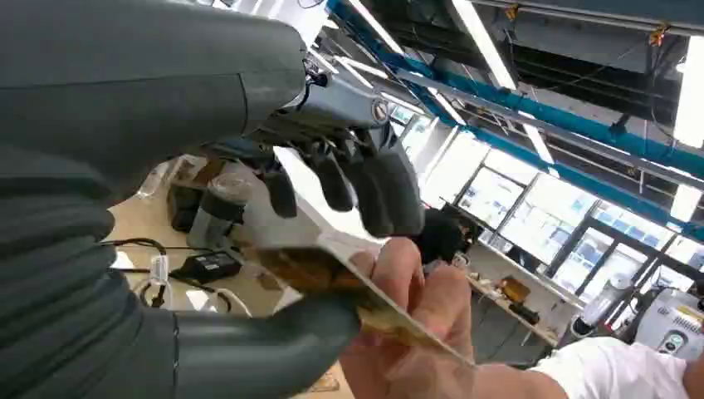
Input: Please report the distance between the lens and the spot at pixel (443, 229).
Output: About 2.28m
